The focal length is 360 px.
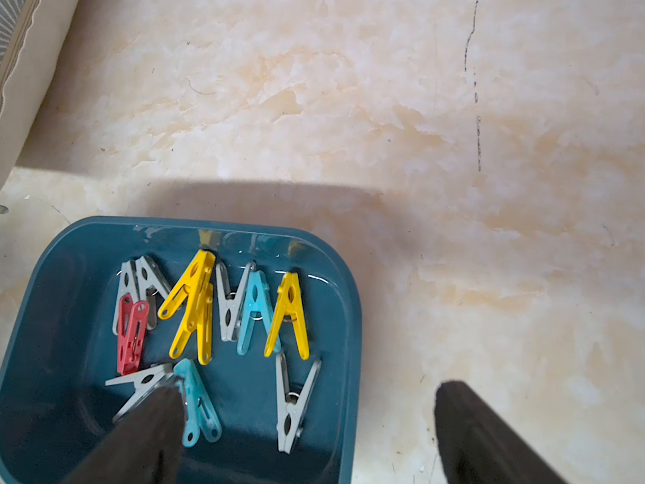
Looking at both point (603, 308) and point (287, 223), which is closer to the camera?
point (603, 308)

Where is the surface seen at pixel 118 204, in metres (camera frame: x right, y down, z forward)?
(-0.200, -0.035, 0.334)

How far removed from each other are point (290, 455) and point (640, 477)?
0.20 m

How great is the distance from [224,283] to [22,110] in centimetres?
25.4

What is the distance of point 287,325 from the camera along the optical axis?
0.26 m

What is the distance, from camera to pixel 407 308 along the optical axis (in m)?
0.25

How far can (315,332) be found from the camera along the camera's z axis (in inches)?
10.21

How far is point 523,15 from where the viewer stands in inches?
11.20

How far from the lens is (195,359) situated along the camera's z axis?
27.5 cm

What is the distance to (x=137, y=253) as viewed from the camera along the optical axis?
0.30 metres

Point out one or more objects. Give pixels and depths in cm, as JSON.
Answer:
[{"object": "dark teal storage box", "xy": [30, 392], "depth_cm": 25.0}]

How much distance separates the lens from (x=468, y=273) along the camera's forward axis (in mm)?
251

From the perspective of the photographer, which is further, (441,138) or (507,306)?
(441,138)

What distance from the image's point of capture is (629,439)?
216 millimetres

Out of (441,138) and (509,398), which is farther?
(441,138)

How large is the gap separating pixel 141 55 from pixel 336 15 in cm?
22.2

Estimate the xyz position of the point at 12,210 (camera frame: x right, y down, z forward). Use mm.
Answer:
(-337, -32, 365)

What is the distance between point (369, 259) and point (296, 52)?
0.656ft
